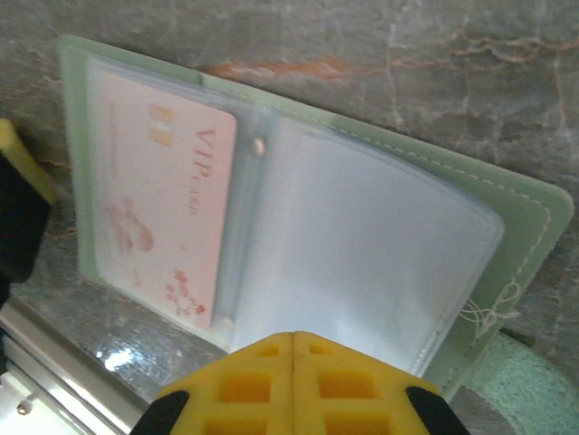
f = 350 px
**point (394, 354) further than 20cm from cam
Write 1 for yes and 0 for no.**
0

**Please report the distance between the lens and point (57, 291). (Unit: centimeters) Digits only.**
20.1

**If I'm looking through this camera, how far away is point (60, 53), in centimeters? Digits only.**
13.6

**Tell me how far into the scene point (238, 17) sits, measured from the camera. (Unit: centimeters) Digits only.**
10.0

**In this picture, how far from the camera is point (415, 386), in centimeters? Digits only.**
6.4

**Which one is farther, camera-wise: point (352, 388) or point (219, 149)?**
point (219, 149)

